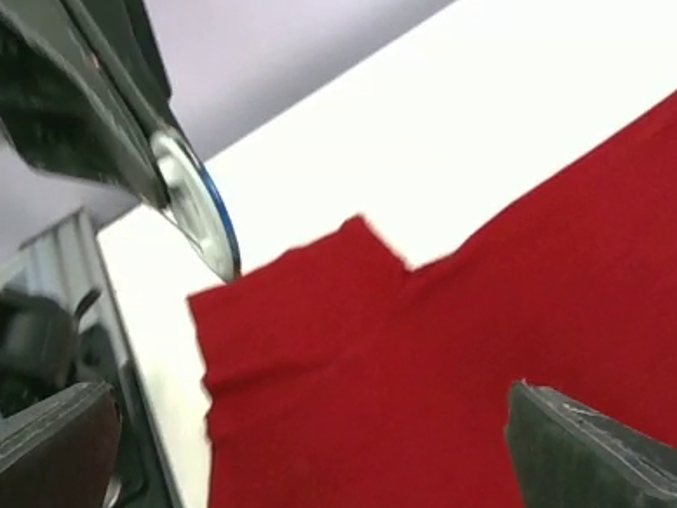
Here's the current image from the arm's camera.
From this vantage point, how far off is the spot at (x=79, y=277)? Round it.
72 cm
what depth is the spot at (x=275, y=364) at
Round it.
56 cm
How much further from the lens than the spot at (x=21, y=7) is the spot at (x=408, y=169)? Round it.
47 cm
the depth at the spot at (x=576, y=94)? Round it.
64 cm
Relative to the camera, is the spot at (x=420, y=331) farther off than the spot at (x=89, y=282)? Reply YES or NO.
NO
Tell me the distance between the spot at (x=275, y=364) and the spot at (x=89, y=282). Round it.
27 cm
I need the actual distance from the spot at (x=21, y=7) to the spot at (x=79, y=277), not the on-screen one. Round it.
58 cm
